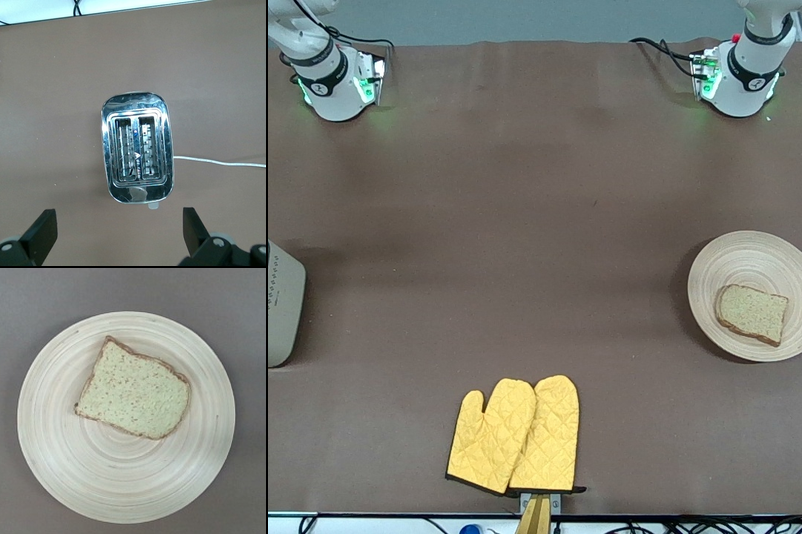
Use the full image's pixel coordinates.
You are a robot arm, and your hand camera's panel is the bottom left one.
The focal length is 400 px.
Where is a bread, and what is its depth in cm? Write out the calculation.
Position in the image: (134, 390)
Opposite edges: (91, 374), (183, 415)
Apparent size = √((183 − 91)² + (415 − 374)²) = 101 px
Physical size ≈ 14.1 cm
Depth = focal length × physical size / apparent size = 400 × 14.1 / 101 = 55.8 cm
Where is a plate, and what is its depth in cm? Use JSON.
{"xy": [106, 477], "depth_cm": 59.4}
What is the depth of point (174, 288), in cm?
55.8
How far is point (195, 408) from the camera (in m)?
0.560
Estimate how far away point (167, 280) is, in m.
0.556
